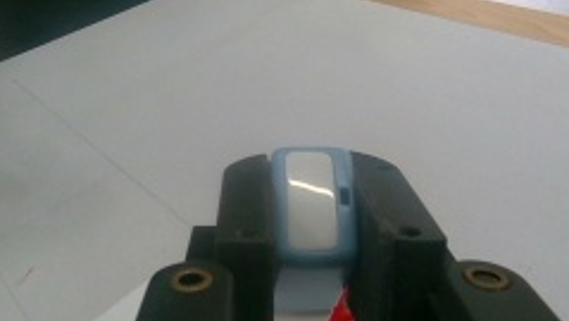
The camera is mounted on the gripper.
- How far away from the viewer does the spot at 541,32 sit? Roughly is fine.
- Looks like 18 inches.
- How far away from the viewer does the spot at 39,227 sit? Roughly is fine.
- Looks like 12 inches.
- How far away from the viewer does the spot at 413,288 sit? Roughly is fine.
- Looks like 3 inches.
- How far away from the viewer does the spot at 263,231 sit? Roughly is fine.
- Looks like 3 inches.
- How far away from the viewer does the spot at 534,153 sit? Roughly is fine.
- Looks like 12 inches.
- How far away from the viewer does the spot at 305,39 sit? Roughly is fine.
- Looks like 18 inches.
